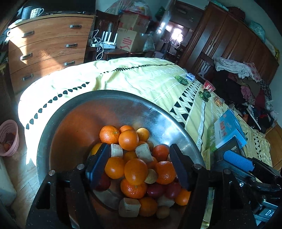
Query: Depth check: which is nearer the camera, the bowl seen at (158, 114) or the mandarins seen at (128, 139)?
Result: mandarins
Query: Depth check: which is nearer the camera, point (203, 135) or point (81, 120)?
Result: point (81, 120)
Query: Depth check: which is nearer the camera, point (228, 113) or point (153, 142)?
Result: point (153, 142)
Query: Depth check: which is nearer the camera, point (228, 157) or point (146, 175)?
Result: point (146, 175)
